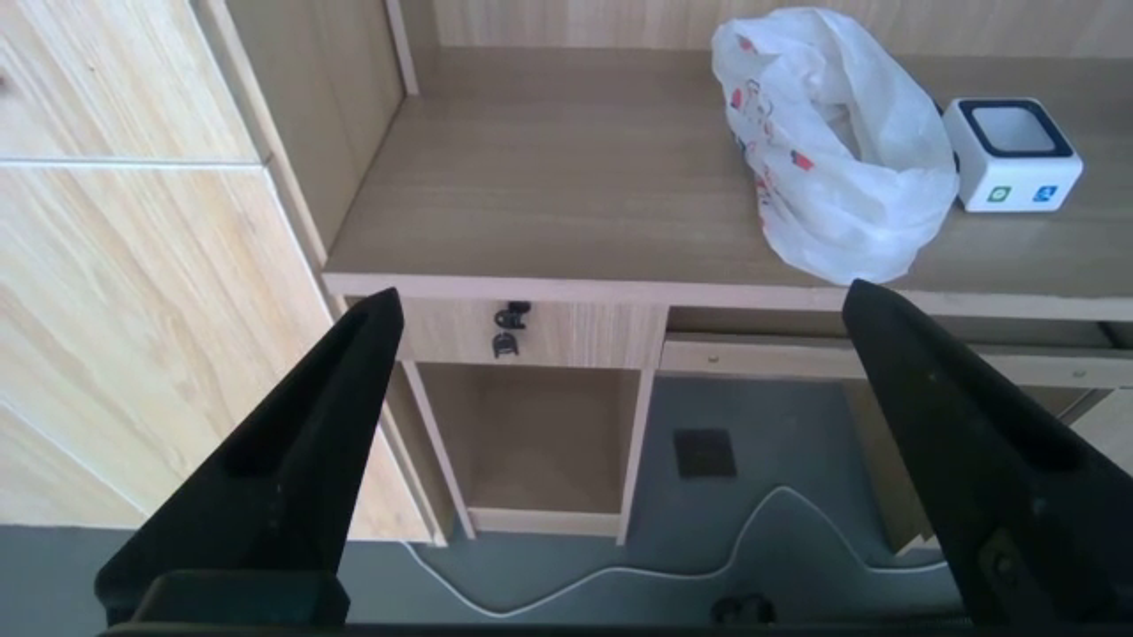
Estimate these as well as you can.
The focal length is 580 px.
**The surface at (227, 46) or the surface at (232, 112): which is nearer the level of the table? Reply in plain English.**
The one that's lower is the surface at (232, 112).

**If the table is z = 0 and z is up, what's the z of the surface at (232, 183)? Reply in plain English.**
Measured up from the table, the surface at (232, 183) is at 9.2 cm.

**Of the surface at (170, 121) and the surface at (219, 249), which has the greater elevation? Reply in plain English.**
Of the surface at (170, 121) and the surface at (219, 249), the surface at (170, 121) is higher.

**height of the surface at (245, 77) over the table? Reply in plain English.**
Relative to the table, the height of the surface at (245, 77) is 16.9 cm.

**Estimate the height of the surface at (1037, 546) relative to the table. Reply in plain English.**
Measured up from the table, the surface at (1037, 546) is at 29.6 cm.

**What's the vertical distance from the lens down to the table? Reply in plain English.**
The camera is 37.1 cm above the table.

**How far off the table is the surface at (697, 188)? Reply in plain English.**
The surface at (697, 188) is 0.0 cm above the table.

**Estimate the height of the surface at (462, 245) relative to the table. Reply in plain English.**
Measured up from the table, the surface at (462, 245) is at 0.0 cm.

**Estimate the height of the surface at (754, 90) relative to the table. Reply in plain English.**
Measured up from the table, the surface at (754, 90) is at 11.3 cm.

